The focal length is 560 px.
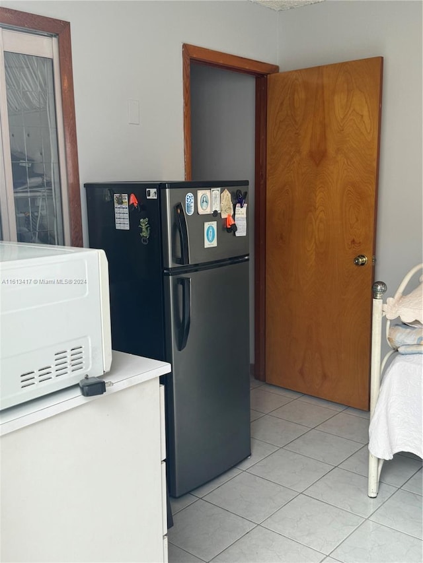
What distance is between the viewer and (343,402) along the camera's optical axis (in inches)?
139

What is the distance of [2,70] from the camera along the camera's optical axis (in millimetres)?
2285

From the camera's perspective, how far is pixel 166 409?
2484mm

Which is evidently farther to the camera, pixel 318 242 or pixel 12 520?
pixel 318 242

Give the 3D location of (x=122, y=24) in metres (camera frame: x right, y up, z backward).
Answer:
(-0.43, 1.24, -2.68)

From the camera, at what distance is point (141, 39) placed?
2.78 metres

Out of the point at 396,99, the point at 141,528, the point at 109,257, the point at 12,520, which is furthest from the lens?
the point at 396,99

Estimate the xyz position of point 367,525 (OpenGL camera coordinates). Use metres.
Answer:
(0.64, -1.00, -2.30)

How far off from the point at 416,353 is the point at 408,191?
120 cm

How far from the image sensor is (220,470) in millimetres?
2717

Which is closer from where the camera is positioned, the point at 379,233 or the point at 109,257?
the point at 109,257

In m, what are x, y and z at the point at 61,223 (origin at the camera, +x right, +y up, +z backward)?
(-0.69, 0.27, -2.56)

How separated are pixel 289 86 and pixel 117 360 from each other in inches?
93.9

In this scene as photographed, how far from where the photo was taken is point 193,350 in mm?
2508

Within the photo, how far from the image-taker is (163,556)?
5.84ft

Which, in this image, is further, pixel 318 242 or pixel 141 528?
pixel 318 242

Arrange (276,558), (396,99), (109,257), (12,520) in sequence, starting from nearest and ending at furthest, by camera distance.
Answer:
(12,520) → (276,558) → (109,257) → (396,99)

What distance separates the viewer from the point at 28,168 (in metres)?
2.41

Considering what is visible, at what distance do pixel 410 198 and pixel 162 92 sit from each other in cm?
151

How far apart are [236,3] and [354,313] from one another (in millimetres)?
1983

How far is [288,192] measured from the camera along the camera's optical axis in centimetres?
357

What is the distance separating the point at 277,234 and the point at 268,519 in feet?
6.15

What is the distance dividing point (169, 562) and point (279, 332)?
6.27ft
